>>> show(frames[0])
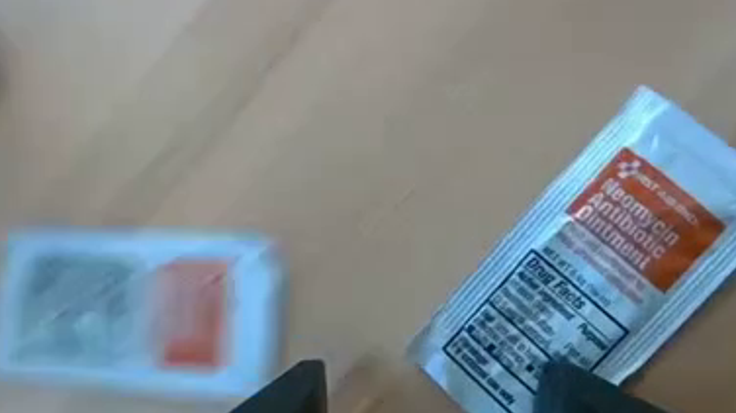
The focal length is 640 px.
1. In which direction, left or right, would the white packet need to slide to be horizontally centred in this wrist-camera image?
left
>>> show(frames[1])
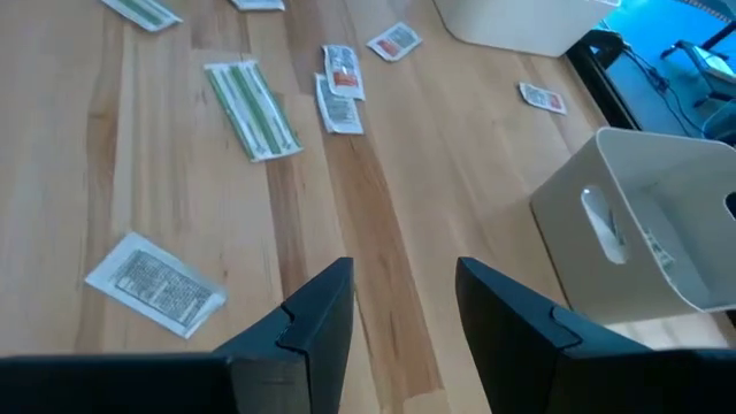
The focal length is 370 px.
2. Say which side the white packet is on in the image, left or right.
left
